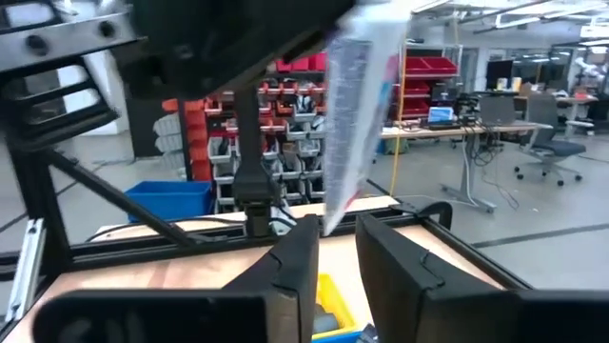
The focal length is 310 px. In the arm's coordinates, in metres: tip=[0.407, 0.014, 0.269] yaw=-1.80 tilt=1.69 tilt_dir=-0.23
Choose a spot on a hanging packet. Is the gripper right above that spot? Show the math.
Hanging packet: at (360, 105)
Spot straight below the gripper: (335, 225)
Offset right in the image ≈ 0.008 m
Offset up in the image ≈ 0.000 m
Image right, in the arm's axes = (cos(yaw), sin(yaw)) = (cos(-1.80), sin(-1.80)) = (-0.227, -0.974)
Image up, in the arm's axes = (-sin(yaw), cos(yaw)) = (0.974, -0.227)
Move = offset right * image right + offset up * image up = 0.008 * (-0.227, -0.974) + 0.000 * (0.974, -0.227) = (-0.002, -0.008) m
Target = tip + move = (0.407, 0.014) + (-0.002, -0.008) = (0.405, 0.006) m
Distance to move = sqrt((-0.002)^2 + (-0.008)^2) = 0.008 m
Lined up (within 0.02 m)? 0.008 < 0.02, so yes
